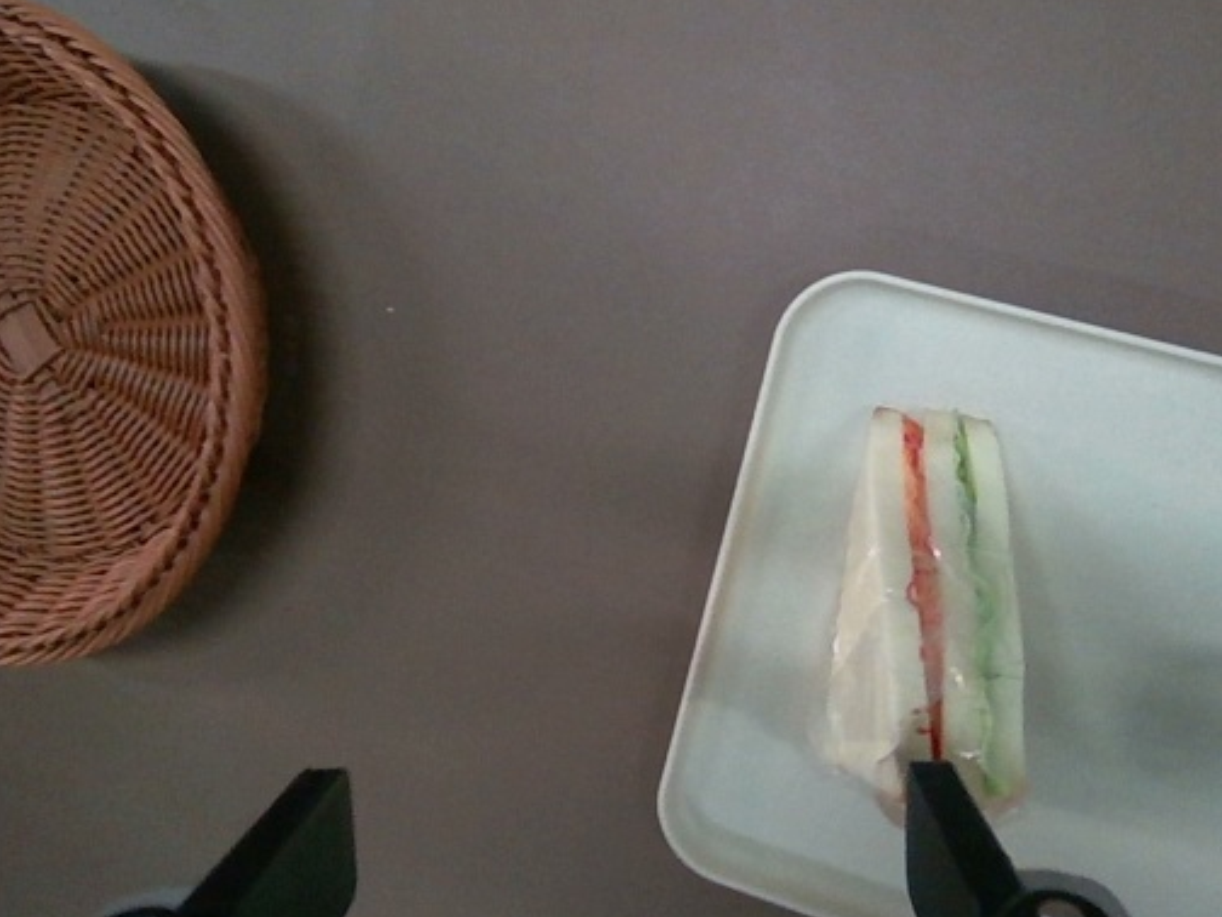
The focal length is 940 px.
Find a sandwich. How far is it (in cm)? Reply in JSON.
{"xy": [929, 614], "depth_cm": 30.9}
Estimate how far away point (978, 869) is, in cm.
11.3
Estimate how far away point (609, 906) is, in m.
0.429
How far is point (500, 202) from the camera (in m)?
0.400
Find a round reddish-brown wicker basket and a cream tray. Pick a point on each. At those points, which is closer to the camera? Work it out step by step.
Round reddish-brown wicker basket: pixel (56, 323), depth ≈ 43.9 cm
Cream tray: pixel (1196, 496), depth ≈ 35.0 cm
Depths: 35.0 < 43.9
Closer: cream tray
